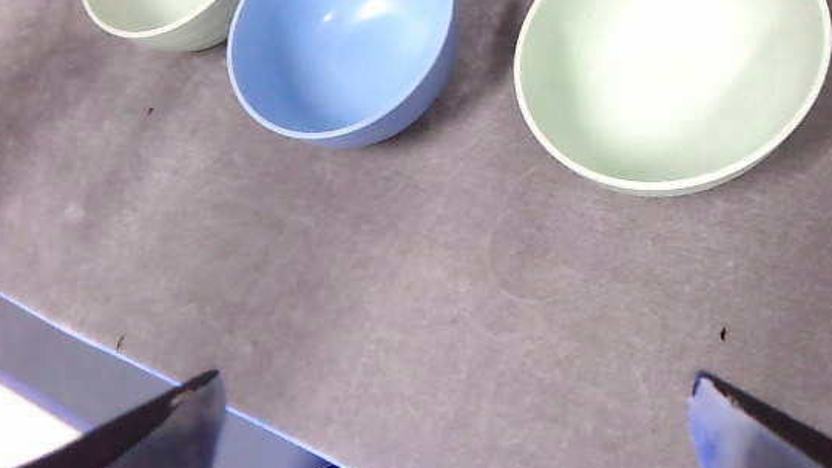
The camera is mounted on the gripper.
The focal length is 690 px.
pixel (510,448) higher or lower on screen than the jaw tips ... lower
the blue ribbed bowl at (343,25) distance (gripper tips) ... 35.3 centimetres
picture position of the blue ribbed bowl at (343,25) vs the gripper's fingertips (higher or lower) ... higher
